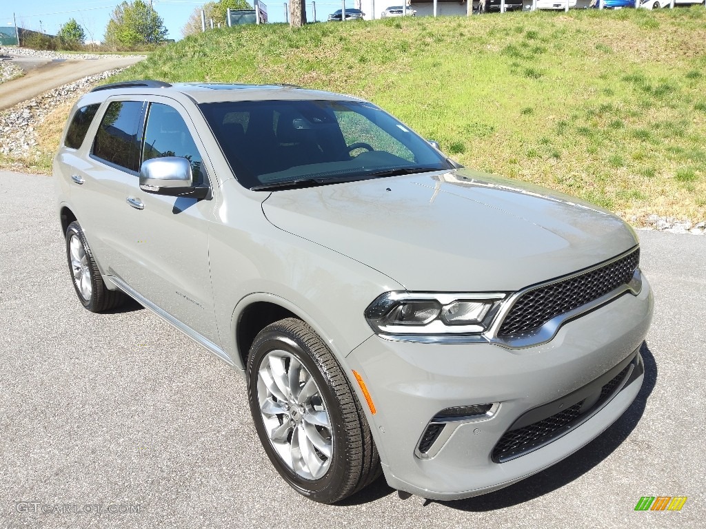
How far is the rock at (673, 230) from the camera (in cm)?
729.3
